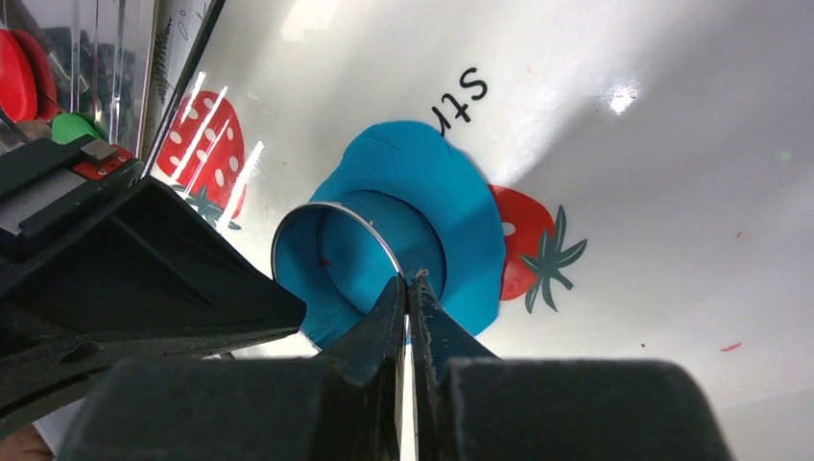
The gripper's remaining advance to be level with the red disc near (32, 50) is 21.0 cm.
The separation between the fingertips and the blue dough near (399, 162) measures 5.0 cm.
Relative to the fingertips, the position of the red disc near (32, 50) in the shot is higher.
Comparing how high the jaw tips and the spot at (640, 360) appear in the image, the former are higher.
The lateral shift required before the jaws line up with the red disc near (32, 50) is 27.2 cm to the left.
